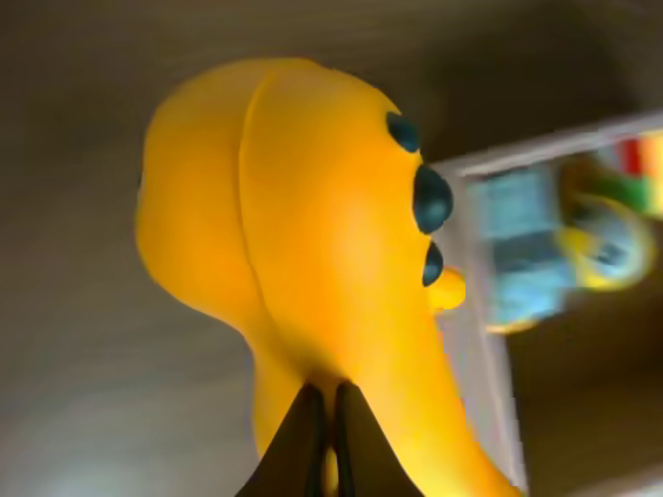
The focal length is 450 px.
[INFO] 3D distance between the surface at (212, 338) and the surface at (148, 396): 0.06 m
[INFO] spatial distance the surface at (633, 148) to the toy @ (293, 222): 0.27 m
